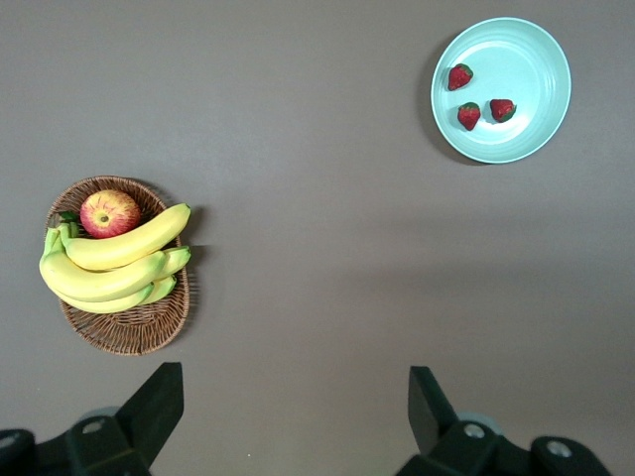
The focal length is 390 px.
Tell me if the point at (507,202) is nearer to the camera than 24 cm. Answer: No.
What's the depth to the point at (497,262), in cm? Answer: 60.4 cm.
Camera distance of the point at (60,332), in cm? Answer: 62.4 cm.
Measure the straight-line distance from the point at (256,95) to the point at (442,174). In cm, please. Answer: 30.1 cm.
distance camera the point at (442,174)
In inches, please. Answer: 23.0 in.
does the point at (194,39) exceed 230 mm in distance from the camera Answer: Yes.
